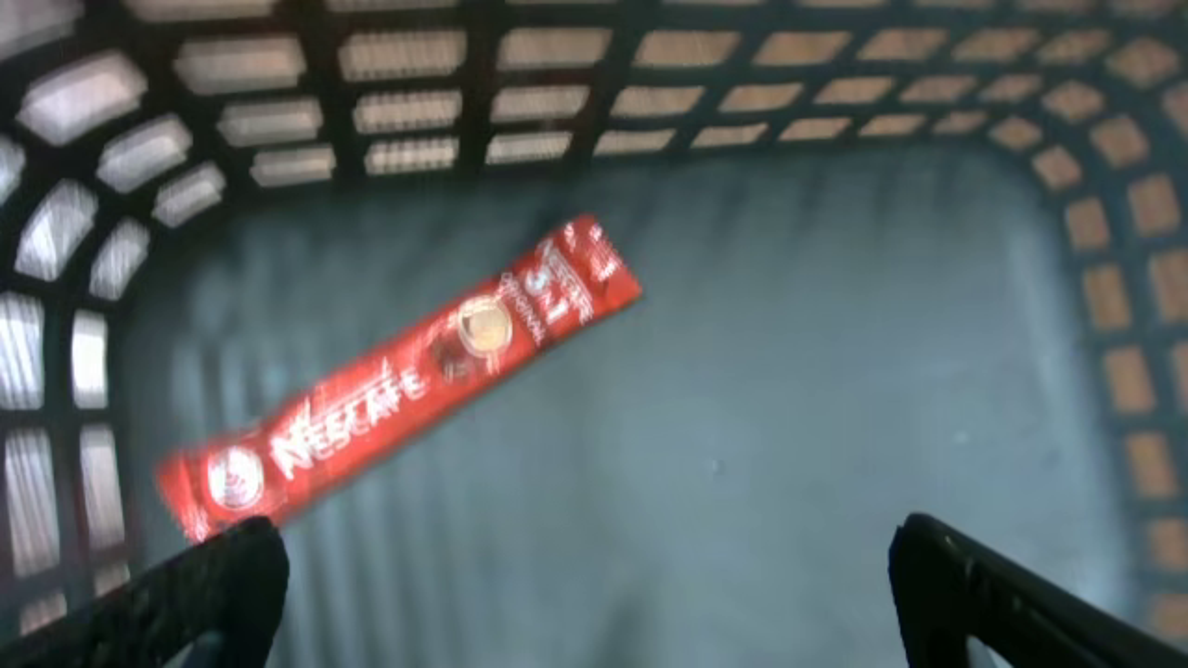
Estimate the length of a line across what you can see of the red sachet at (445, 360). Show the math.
Physical span ≈ 15.6 cm
Opposite edges: (177, 517), (620, 258)
Span in the image = √((620 - 177)² + (517 - 258)²) = 513 px
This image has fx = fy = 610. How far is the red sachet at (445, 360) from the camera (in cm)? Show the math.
Distance from the camera = focal length · physical span / span in the image = 610 · 15.6 / 513 = 18.5 cm
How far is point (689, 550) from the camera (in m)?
0.211
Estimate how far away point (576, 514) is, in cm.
20.4
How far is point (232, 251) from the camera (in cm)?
18.5
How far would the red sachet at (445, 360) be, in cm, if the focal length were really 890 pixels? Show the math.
Distance from the camera = focal length · physical span / span in the image = 890 · 15.6 / 513 = 27.1 cm
